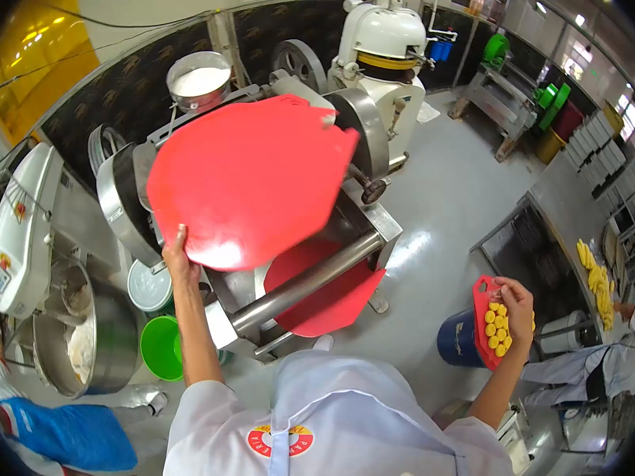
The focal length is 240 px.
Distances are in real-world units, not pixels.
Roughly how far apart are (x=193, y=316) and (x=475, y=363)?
1424 millimetres

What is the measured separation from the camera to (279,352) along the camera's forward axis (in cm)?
134.6

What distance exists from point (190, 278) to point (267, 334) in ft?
2.16

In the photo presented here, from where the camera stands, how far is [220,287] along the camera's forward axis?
3.430ft

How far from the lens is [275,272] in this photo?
1073 mm

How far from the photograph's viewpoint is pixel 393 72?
1106 mm

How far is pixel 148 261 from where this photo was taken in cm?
64.1

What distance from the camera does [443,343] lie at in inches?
47.85

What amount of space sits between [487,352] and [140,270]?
1654 millimetres

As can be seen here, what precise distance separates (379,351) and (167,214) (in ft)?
3.56

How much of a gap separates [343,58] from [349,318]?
1.30 m

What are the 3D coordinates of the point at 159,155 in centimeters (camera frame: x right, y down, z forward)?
(-40.8, -21.1, 50.8)

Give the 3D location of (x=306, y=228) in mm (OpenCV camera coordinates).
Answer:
(-22, -19, 489)

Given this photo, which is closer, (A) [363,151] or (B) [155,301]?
(A) [363,151]

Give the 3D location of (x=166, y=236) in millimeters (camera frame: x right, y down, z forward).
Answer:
(-310, -2, 435)

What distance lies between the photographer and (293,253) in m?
1.10

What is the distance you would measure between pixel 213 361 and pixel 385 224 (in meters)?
0.66

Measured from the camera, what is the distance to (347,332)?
1276mm

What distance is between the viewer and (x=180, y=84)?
2.219ft
